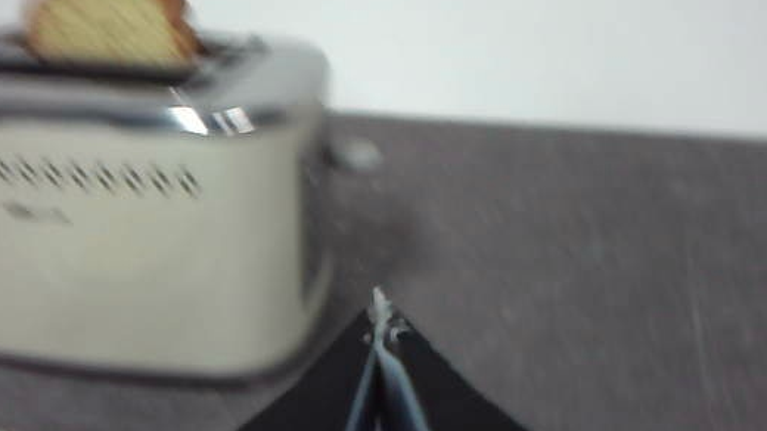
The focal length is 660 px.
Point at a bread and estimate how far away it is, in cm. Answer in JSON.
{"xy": [84, 15], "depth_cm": 37.4}
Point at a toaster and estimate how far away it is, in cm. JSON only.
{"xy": [105, 217], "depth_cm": 33.1}
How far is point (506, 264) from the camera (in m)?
0.52
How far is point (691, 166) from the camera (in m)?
0.68
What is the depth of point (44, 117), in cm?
30.9
